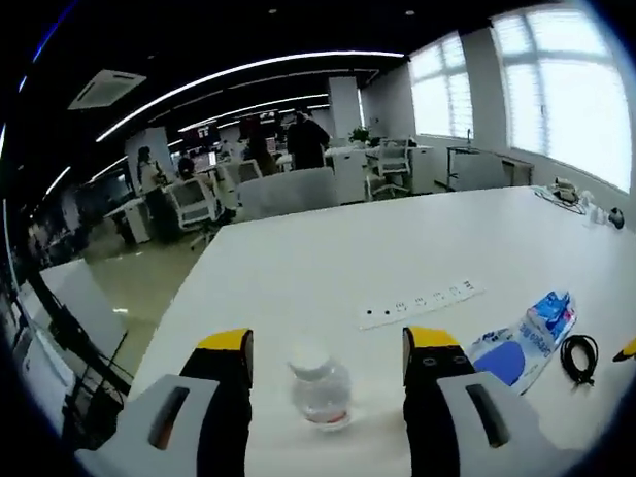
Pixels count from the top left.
Operator: What's the z-distance of the white table @ x=332, y=258 from the camera? Answer in a sentence.
Robot: The estimated depth of the white table @ x=332, y=258 from the camera is 56.1 cm.
Operator: How much depth separates the white power strip @ x=416, y=302 from the spot at x=308, y=227? Answer in a sentence.
Robot: Relative to the white power strip @ x=416, y=302, the spot at x=308, y=227 is further back by 38.2 cm.
Operator: How far is the spot at x=403, y=162 from me, looking through this camera? Answer in a sentence.
Robot: Seen from the camera, the spot at x=403, y=162 lies at a depth of 292.5 cm.
Operator: Work out how far the spot at x=169, y=310 is from the camera's viewpoint. Answer in a sentence.
Robot: The depth of the spot at x=169, y=310 is 43.3 cm.
